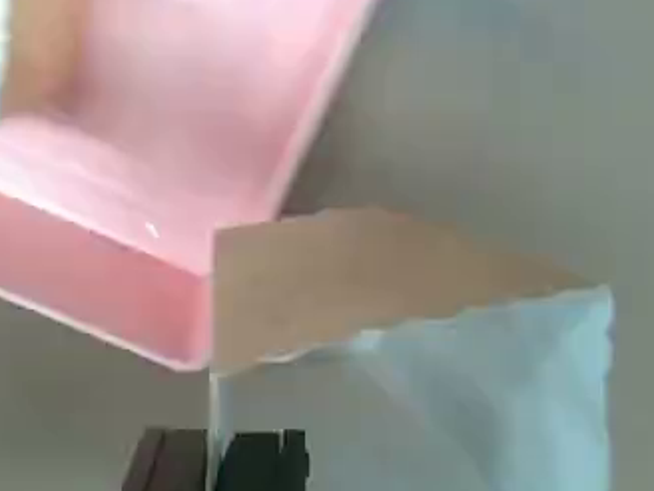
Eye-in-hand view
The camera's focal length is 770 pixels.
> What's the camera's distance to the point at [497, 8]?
The point at [497, 8] sits about 43 centimeters away.
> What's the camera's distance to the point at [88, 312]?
The point at [88, 312] sits about 39 centimeters away.
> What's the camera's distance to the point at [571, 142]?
The point at [571, 142] sits about 45 centimeters away.
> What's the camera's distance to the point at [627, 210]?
The point at [627, 210] sits about 47 centimeters away.
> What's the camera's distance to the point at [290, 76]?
The point at [290, 76] sits about 44 centimeters away.
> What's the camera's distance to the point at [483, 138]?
The point at [483, 138] sits about 45 centimeters away.
